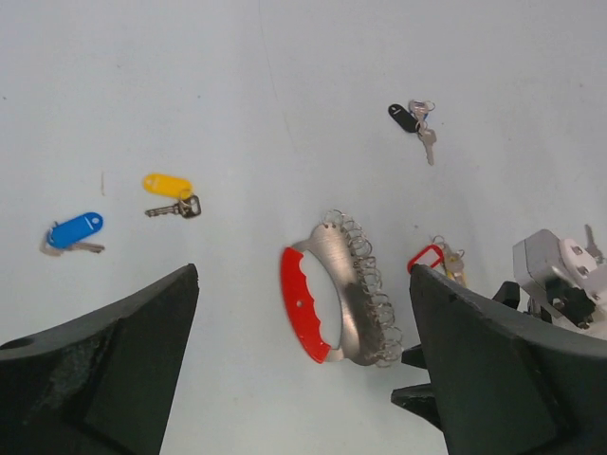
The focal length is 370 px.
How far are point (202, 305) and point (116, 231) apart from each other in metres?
0.11

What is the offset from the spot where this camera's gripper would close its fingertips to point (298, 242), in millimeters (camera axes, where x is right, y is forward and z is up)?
(-7, 239, 5)

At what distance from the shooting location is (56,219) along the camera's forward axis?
342 mm

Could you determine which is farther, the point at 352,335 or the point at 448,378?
the point at 352,335

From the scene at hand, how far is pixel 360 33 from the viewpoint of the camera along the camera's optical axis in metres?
0.51

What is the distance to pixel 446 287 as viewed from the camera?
0.386 ft

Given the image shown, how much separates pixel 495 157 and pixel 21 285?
1.795 ft

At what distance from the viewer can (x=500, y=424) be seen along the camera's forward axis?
8.1cm

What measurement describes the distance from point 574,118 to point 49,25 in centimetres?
70.5

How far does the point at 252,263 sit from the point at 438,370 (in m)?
0.27

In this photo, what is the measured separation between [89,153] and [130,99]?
76 millimetres

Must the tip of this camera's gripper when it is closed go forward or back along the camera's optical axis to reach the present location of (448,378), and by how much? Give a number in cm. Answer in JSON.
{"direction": "back", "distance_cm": 3.8}

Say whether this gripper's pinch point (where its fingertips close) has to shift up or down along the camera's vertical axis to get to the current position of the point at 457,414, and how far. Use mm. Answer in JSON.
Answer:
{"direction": "down", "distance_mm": 35}

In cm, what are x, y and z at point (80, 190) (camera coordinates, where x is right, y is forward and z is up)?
(-21.9, 35.5, 3.9)

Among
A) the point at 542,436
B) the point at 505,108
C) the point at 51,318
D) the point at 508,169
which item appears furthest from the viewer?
the point at 505,108

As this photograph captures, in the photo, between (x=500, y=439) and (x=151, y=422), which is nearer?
(x=500, y=439)

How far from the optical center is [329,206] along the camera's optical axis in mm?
410

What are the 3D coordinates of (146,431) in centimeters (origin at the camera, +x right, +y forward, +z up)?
(-4.5, 10.2, -5.6)

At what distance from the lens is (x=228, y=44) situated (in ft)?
1.48

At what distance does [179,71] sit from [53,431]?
430 mm

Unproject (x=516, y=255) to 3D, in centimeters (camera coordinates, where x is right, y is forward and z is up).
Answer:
(13.3, 23.3, -1.6)

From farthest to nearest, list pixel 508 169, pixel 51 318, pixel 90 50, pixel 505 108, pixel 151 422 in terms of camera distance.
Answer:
1. pixel 505 108
2. pixel 508 169
3. pixel 90 50
4. pixel 51 318
5. pixel 151 422

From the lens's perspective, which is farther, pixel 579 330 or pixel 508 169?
pixel 508 169

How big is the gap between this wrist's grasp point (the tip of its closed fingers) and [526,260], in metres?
0.15

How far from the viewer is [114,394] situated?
0.279ft

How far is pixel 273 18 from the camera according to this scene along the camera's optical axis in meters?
0.48

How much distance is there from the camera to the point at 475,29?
0.57 metres
